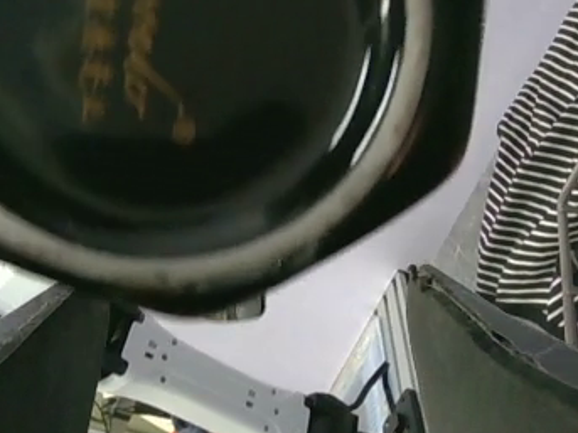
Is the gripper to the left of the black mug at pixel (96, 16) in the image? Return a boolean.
False
